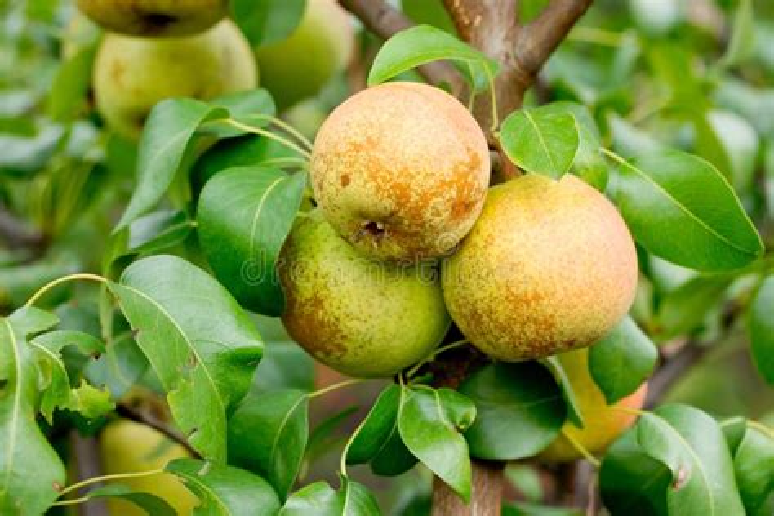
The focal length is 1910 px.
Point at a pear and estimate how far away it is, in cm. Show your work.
Location: (541, 270)
Endpoints: (462, 332), (616, 211)
Size in pixels = √((616 - 462)² + (332 - 211)²) = 196 px
Actual size ≈ 7.1 cm
Depth = focal length × actual size / size in pixels = 1910 × 7.1 / 196 = 69.2 cm
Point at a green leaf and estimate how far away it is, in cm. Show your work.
Location: (191, 343)
Endpoints: (154, 257), (224, 461)
Size in pixels = √((224 - 154)² + (461 - 257)²) = 216 px
Actual size ≈ 7.7 cm
Depth = focal length × actual size / size in pixels = 1910 × 7.7 / 216 = 68.1 cm
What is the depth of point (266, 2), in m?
0.861
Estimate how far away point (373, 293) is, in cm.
72.2
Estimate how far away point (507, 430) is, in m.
0.746
